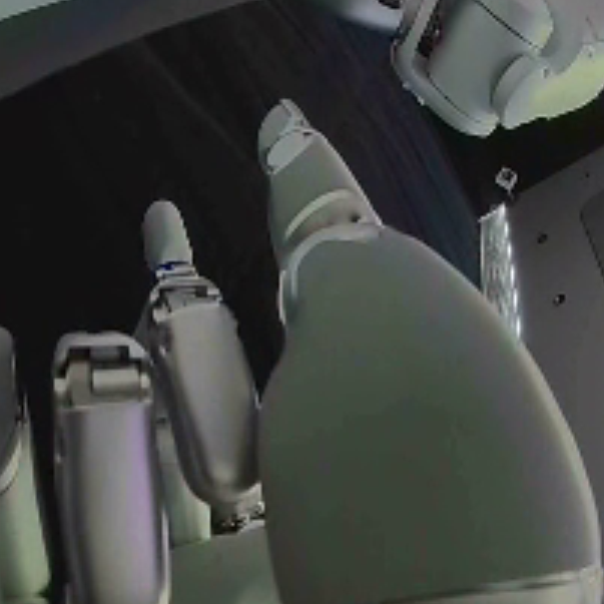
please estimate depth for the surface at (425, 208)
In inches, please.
82.6 inches.
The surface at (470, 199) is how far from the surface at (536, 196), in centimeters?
Just about 47.8 centimeters.
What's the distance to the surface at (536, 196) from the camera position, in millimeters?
2437 millimeters from the camera.
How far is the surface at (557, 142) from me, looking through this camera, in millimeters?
That's 2406 millimeters.
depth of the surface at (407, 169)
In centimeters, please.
Maybe 204.6 centimeters.
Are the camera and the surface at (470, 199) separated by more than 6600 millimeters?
no
